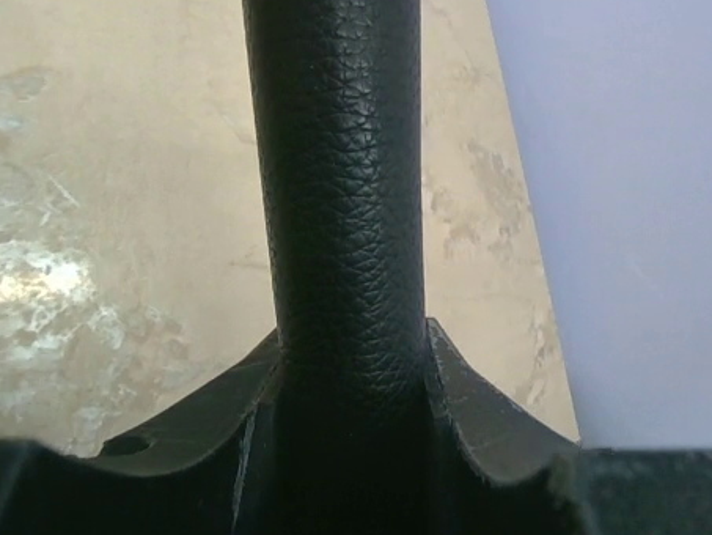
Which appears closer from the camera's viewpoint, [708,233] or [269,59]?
[269,59]

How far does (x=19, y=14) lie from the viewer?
0.951 feet

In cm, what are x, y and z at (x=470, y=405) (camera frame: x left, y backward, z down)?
(-1.7, -9.1, 2.0)

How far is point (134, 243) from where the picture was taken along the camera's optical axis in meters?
0.32

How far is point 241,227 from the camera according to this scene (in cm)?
36.8

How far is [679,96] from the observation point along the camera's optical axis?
63.0cm

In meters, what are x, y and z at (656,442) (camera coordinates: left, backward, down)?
(-0.340, -0.679, 0.199)

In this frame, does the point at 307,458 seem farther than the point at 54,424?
No

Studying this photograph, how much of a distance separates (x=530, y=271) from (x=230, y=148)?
0.40 metres

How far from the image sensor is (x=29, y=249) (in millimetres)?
277

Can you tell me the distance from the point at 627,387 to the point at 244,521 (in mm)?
707

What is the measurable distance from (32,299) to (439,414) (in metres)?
0.24

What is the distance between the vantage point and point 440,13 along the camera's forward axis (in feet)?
2.01

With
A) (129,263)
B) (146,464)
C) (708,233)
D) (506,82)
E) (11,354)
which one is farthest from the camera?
(506,82)

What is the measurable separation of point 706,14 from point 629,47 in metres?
0.08

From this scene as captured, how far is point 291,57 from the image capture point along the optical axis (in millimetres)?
78

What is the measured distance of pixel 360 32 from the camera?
77 millimetres

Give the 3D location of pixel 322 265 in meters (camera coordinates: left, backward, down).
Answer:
(0.004, -0.085, 0.000)

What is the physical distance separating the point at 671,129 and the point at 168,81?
540 mm

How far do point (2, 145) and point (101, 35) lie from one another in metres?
0.08

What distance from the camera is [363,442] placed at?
0.312ft

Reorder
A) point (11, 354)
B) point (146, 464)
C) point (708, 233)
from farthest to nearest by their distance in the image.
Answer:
point (708, 233)
point (11, 354)
point (146, 464)

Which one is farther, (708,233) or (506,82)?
(506,82)
